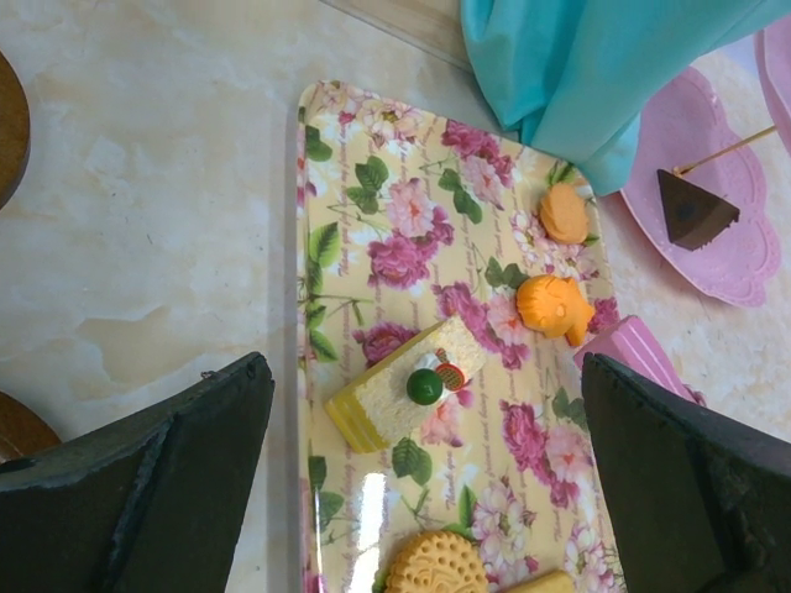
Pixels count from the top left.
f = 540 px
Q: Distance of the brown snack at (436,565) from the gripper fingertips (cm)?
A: Roughly 11.7 cm.
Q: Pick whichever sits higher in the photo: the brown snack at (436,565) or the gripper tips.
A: The gripper tips.
